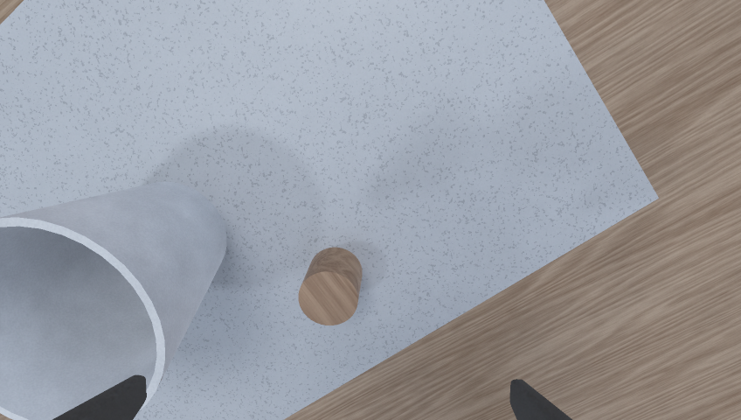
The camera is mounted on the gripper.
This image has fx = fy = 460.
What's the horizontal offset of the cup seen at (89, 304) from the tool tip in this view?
Left 4.8in.

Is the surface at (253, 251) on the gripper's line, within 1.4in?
No.

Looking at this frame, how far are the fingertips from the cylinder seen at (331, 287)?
3.8in.

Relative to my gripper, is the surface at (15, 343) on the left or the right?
Left.

